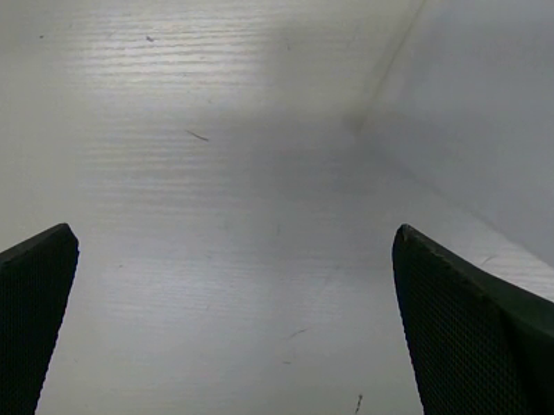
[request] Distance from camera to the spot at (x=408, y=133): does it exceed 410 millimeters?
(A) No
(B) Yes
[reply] A
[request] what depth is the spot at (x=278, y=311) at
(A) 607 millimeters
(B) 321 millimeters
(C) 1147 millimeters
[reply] B
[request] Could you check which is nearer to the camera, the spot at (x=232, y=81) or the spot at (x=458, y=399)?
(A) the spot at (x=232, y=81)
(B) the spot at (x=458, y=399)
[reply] B
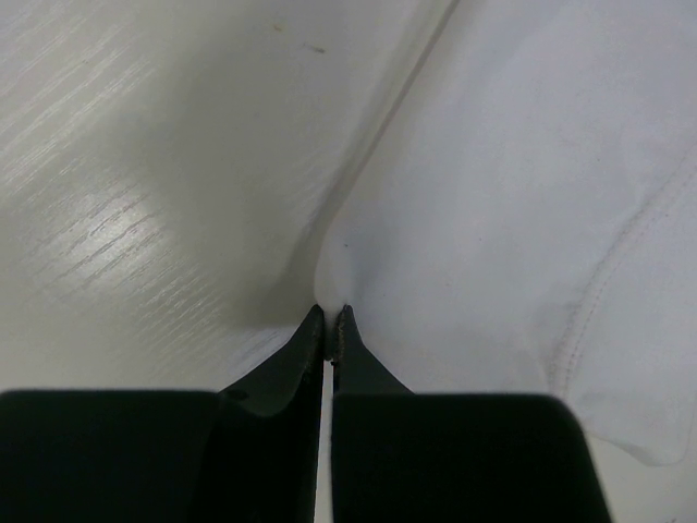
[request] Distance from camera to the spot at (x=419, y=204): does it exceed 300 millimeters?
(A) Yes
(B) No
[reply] B
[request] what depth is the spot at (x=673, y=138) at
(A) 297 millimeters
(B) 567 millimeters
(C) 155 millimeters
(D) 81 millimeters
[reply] C
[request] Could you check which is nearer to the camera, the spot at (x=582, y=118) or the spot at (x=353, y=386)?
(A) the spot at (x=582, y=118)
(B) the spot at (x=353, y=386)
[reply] B
